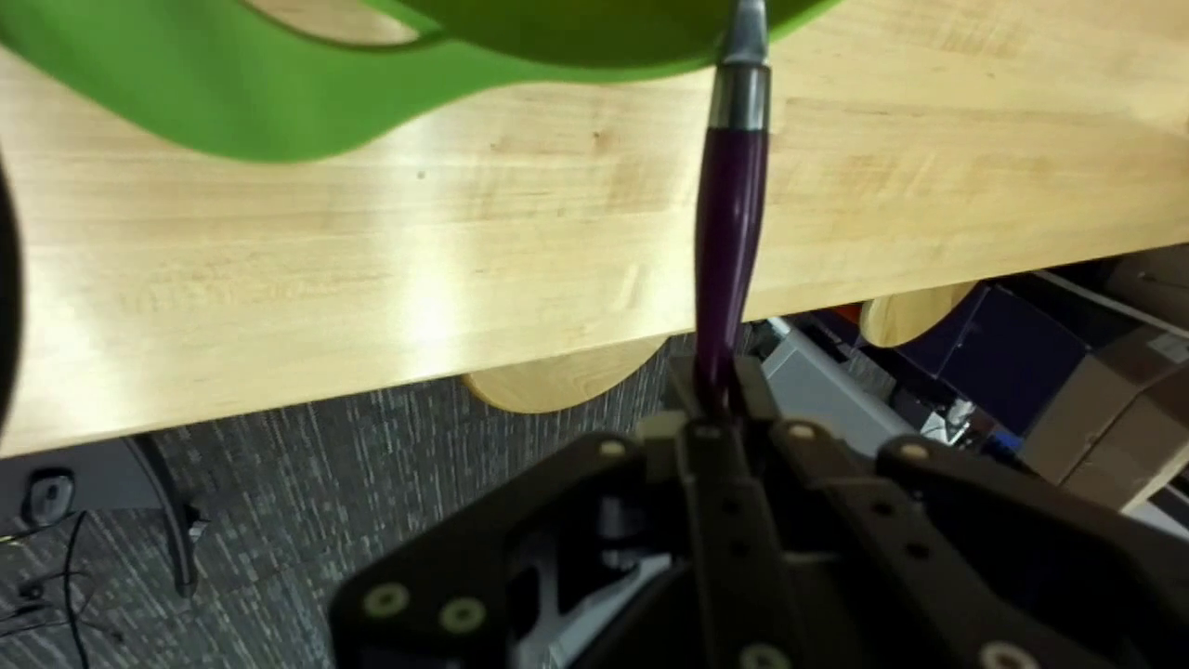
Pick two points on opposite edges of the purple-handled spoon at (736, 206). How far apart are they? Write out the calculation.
True size: about 1.4 cm
Edges: (698, 202), (763, 209)
Apparent size = sqrt((763 - 698)^2 + (209 - 202)^2) = 65 px
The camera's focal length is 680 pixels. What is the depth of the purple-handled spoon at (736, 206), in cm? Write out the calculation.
Distance = focal length * true size / apparent size = 680 * 1.4 / 65 = 14.6 cm
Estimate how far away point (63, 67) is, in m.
0.16
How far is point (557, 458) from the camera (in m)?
0.12
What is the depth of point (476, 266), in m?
0.26
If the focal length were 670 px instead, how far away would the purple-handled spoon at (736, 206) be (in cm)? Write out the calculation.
Distance = focal length * true size / apparent size = 670 * 1.4 / 65 = 14.4 cm
